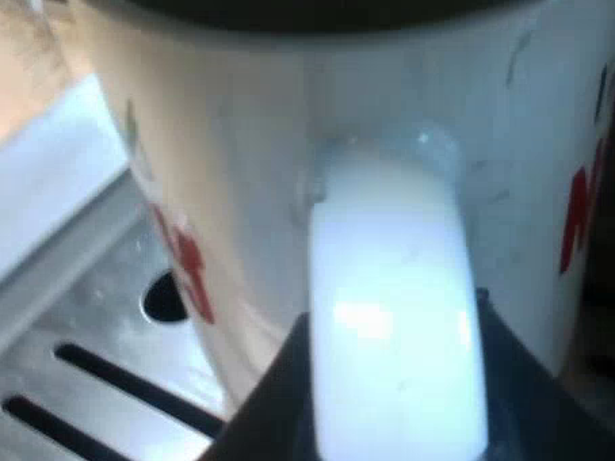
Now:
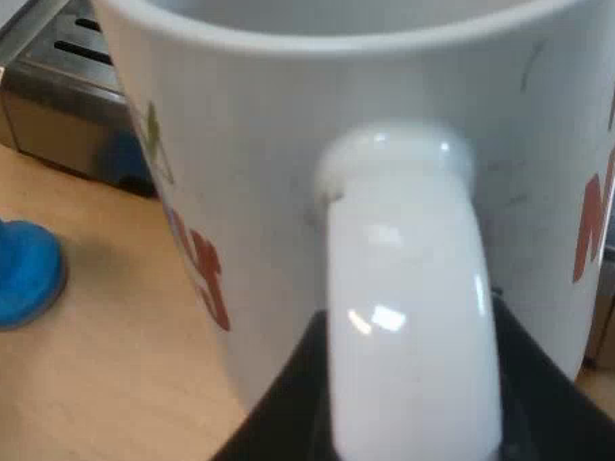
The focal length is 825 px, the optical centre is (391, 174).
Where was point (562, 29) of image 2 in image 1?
moved
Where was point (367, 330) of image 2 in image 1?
moved
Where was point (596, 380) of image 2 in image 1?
out of view
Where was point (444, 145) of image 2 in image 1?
moved
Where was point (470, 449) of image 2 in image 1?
moved
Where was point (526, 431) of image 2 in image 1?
on the gripper
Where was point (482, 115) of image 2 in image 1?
moved
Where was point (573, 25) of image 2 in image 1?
moved
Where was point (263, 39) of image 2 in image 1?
moved
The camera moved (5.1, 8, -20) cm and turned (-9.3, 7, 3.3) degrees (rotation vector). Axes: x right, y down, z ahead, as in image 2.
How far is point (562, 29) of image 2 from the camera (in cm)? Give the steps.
Match in image 1: it moved, so can't triangulate
Depth by eye ≈ 10.1 cm
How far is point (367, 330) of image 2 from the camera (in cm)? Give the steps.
Match in image 1: it moved, so can't triangulate
Depth by eye ≈ 8.0 cm
